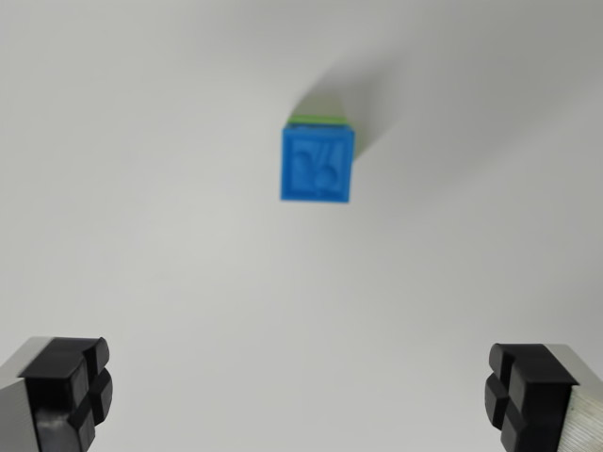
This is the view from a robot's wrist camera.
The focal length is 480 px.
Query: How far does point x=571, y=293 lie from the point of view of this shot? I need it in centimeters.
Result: Maybe 49.7 cm.
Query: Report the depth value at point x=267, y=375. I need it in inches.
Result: Maybe 21.0 in.
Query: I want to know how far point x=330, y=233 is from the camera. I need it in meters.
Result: Roughly 0.482 m.
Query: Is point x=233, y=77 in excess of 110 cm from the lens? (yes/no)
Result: no
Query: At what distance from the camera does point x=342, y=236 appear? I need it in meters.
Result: Roughly 0.483 m.
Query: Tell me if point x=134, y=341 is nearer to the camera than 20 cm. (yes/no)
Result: no
